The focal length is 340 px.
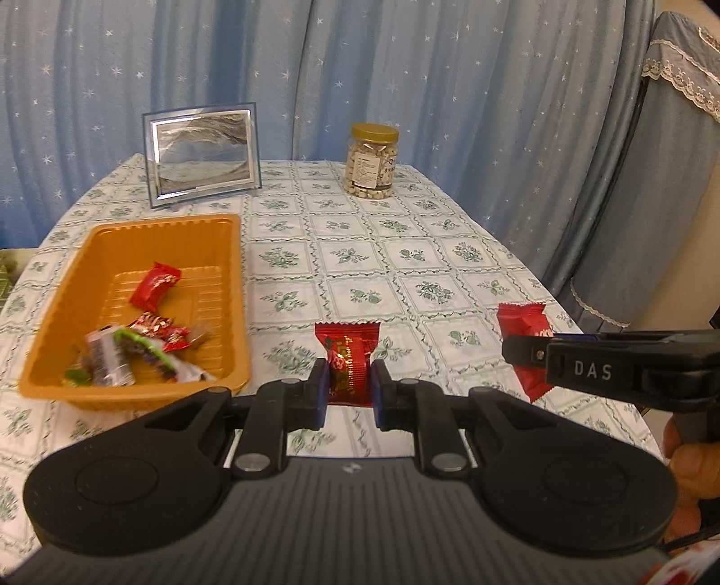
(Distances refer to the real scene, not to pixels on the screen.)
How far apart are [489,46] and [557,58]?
286mm

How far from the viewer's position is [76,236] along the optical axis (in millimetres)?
419

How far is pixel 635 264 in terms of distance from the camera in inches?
36.63

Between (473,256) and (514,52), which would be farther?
(514,52)

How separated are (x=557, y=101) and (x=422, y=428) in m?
1.313

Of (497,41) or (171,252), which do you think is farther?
(497,41)

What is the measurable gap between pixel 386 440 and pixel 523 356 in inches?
5.65

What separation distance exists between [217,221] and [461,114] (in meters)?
0.835

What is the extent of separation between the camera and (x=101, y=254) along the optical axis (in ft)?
1.123

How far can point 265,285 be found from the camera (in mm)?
404

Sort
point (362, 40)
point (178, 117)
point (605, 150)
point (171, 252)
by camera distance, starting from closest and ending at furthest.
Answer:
point (171, 252)
point (178, 117)
point (362, 40)
point (605, 150)

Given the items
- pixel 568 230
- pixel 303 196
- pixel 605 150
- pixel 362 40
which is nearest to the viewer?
pixel 303 196

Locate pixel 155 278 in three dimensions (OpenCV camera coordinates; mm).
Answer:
(-220, -7, 333)

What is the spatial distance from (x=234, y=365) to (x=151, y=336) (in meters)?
0.126

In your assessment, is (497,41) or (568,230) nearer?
(497,41)

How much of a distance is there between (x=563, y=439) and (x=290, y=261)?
0.416m

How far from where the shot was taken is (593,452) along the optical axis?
0.052 meters

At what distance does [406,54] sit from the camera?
2.293 feet

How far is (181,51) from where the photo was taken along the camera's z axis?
57.8 cm

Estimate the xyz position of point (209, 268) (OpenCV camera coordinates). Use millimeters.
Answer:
(-186, -21, 414)

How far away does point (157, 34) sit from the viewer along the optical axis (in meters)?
0.528

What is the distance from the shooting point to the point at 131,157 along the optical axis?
0.662 metres

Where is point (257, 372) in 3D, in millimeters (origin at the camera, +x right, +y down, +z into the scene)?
(-89, 84, 303)
